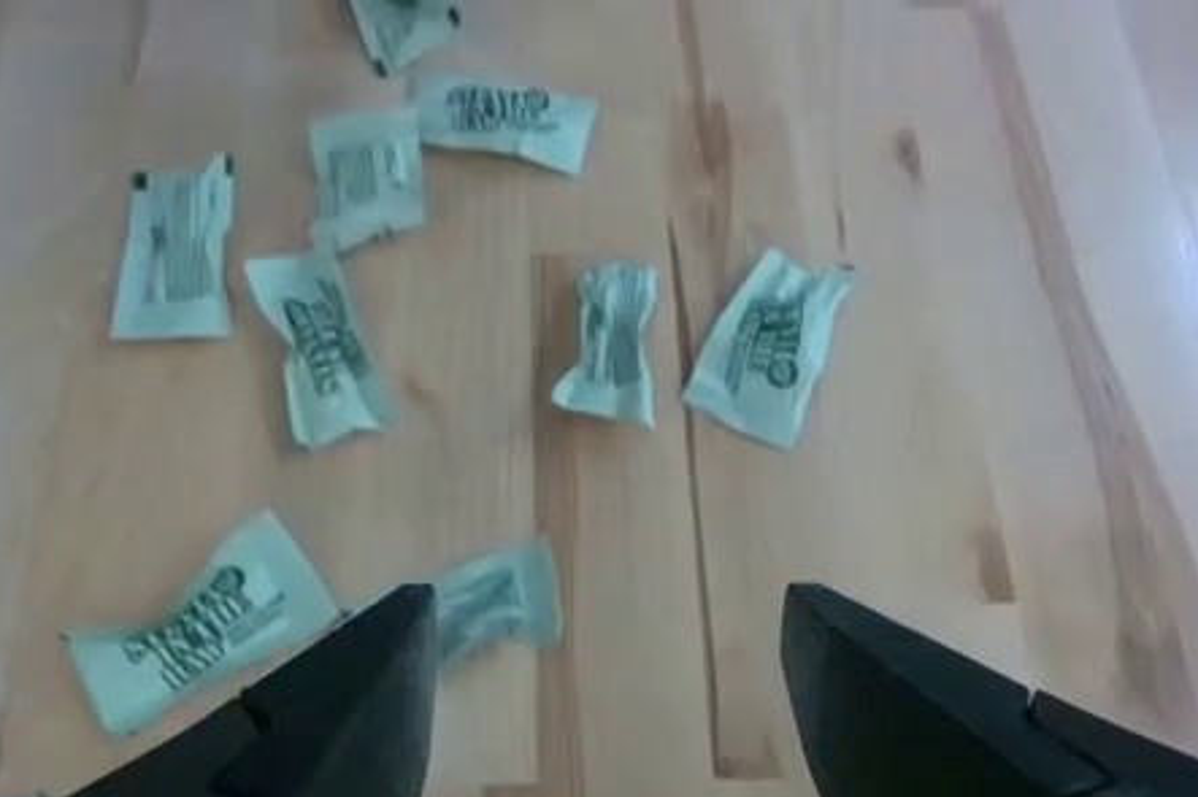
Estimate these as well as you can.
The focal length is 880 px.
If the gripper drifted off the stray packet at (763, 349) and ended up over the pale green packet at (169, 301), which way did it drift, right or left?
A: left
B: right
A: left
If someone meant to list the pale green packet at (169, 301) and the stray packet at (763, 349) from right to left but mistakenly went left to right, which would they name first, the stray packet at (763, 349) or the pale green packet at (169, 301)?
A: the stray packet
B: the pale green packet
B: the pale green packet
